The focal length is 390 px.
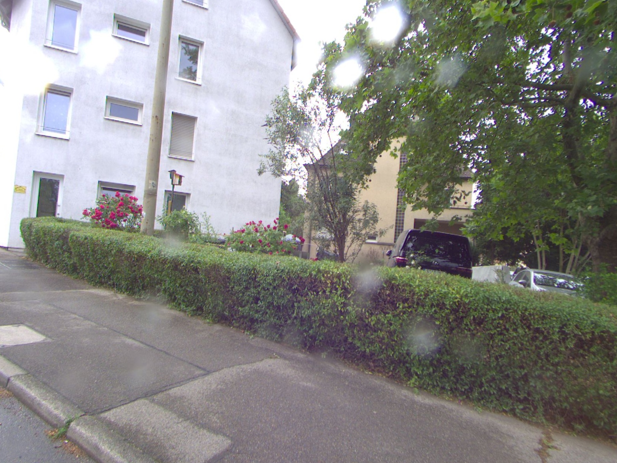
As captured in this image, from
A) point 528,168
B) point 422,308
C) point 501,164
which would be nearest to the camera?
point 422,308

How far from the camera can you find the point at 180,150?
46.6ft

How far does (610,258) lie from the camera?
794 centimetres

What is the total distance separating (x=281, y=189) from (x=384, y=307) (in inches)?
466

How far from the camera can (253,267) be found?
5157 millimetres

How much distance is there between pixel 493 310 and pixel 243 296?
3040 mm

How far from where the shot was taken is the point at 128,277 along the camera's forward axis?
6.84 meters

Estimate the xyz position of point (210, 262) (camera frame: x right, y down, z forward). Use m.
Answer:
(-1.42, 0.43, 5.57)

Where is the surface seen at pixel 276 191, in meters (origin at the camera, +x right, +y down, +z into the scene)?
(-1.28, -1.51, 15.52)

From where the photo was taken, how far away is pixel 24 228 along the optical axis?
32.6 ft

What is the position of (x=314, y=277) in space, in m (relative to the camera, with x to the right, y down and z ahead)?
(0.07, 0.53, 4.62)

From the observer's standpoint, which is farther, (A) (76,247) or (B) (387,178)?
(B) (387,178)

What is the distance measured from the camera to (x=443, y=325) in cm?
377

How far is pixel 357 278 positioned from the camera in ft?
14.1

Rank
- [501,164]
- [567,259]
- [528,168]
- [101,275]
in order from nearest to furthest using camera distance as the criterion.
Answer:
[501,164] < [528,168] < [101,275] < [567,259]

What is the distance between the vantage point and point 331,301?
4655 millimetres

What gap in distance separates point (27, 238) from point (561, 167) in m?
11.9

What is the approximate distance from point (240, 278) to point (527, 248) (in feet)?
71.5

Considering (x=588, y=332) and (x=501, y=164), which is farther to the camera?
(x=501, y=164)

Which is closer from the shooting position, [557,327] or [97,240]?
[557,327]

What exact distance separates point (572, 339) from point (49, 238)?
9778 millimetres

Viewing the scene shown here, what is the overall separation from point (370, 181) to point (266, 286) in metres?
4.51

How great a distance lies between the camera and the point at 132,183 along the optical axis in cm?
1326
